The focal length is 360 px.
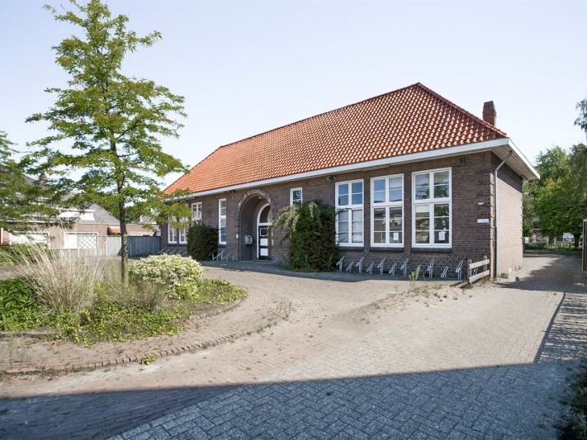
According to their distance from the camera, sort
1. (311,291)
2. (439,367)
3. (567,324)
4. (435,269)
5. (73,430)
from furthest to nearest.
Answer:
(435,269) → (311,291) → (567,324) → (439,367) → (73,430)

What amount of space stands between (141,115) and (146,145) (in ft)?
2.36

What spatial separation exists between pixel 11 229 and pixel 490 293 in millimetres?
21806

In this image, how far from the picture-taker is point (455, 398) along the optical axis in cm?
384

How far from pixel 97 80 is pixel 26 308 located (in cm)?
541

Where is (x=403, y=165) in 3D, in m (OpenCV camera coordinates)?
(4.20, -2.08, 13.69)

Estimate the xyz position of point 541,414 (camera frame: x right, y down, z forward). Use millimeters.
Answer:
(2447, 1923, 3507)

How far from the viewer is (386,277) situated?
12921mm

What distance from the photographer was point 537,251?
3559 centimetres

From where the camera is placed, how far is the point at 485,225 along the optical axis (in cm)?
1189

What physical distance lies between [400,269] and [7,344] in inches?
456

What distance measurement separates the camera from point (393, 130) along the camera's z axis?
1527 cm

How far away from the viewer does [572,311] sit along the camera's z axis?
7750 mm

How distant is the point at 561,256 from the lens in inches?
1084

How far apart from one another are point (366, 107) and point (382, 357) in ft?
51.4

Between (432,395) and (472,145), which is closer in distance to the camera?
(432,395)

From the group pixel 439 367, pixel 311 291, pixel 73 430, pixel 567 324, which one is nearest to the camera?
pixel 73 430

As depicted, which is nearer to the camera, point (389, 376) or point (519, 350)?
point (389, 376)

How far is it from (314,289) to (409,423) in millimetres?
7435

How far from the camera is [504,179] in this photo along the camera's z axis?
14.0 metres

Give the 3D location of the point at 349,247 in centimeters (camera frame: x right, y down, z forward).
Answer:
(238, 115, 1522)

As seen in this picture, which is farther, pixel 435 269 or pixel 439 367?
pixel 435 269

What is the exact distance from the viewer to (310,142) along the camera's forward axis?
19.0 m
